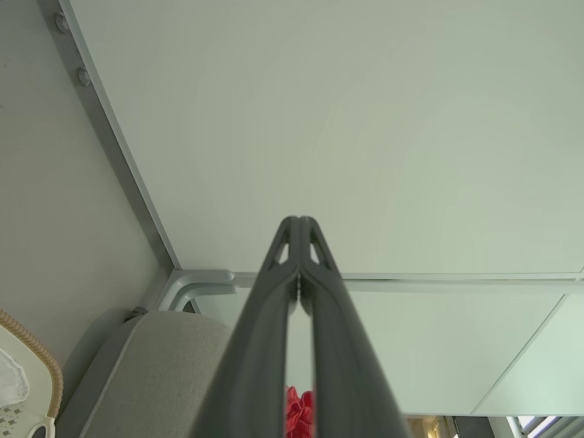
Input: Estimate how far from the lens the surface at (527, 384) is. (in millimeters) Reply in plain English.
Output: The camera is separated from the surface at (527, 384) by 1136 millimeters.
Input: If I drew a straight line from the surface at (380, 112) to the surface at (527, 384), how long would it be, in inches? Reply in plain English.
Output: In the real scene, the surface at (380, 112) and the surface at (527, 384) are separated by 50 inches, point to point.
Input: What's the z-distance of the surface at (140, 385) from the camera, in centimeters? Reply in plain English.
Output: Relative to the camera, the surface at (140, 385) sits at a depth of 52 centimeters.
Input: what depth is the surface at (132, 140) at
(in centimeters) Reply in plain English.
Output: The surface at (132, 140) lies at roughly 61 centimeters from the camera.
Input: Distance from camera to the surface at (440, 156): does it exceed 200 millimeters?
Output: Yes.
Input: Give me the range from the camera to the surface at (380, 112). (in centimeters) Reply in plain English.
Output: Measured from the camera, the surface at (380, 112) is 54 centimeters away.
